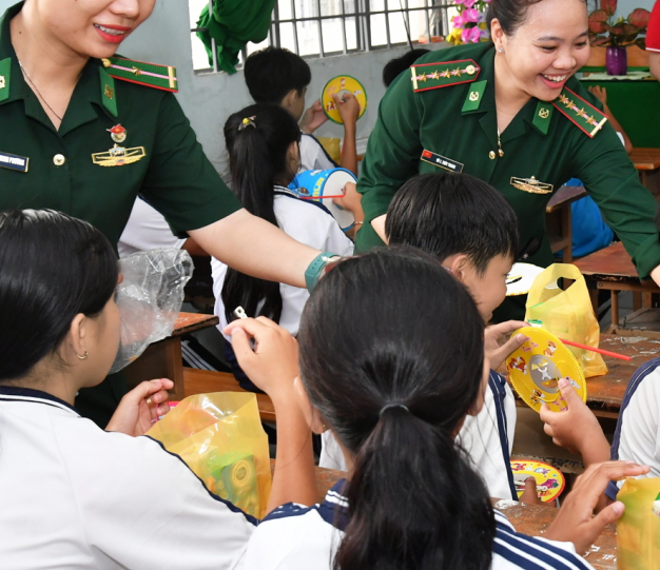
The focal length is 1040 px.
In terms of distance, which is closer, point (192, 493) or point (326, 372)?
point (326, 372)

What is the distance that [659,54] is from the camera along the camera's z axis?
5033 mm

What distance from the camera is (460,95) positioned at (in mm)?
2407

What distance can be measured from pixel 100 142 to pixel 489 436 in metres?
0.78

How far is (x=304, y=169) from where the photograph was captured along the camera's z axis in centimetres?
400

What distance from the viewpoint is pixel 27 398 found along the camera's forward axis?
4.01ft

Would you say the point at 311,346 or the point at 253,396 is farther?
the point at 253,396

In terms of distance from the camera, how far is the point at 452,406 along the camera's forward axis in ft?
3.13

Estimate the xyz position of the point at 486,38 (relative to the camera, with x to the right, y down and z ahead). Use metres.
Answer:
(0.72, -1.14, 4.72)

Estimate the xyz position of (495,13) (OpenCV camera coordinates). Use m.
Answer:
(0.37, -0.61, 2.29)

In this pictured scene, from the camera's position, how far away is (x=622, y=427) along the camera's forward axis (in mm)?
1555

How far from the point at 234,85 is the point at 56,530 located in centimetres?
410

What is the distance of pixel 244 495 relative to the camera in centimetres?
146

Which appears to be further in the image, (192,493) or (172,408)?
(172,408)

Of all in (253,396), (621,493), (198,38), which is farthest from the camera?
(198,38)

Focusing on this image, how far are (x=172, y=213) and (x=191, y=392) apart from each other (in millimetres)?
1264

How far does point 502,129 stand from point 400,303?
154 cm

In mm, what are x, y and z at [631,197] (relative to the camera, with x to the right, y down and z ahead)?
(655, -190, 2244)

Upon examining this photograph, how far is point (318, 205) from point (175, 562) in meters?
1.89

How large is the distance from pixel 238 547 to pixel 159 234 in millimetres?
2114

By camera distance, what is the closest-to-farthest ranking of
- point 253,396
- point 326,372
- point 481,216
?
point 326,372 < point 253,396 < point 481,216

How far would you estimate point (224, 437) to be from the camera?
145 centimetres

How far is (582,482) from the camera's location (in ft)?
3.95
